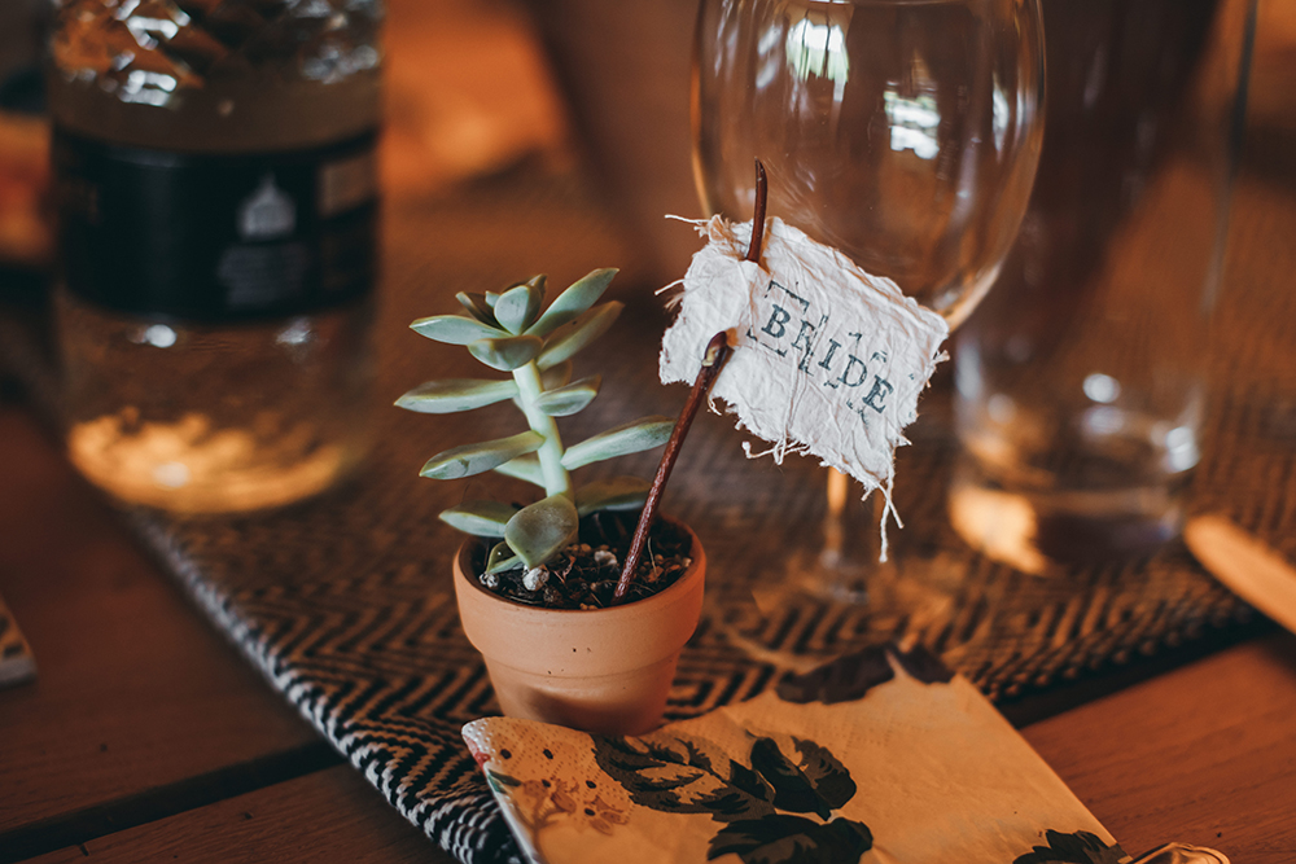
The paper card at (808, 346) and the dark bottle label at (217, 228): how much farther off is the second one?
=> Just about 10.7 cm.
The terracotta pot at (582, 650) is how far from the camera?
=> It's about 36.1 cm away.
depth of the wooden stick stake
=> Maybe 36.1 cm.
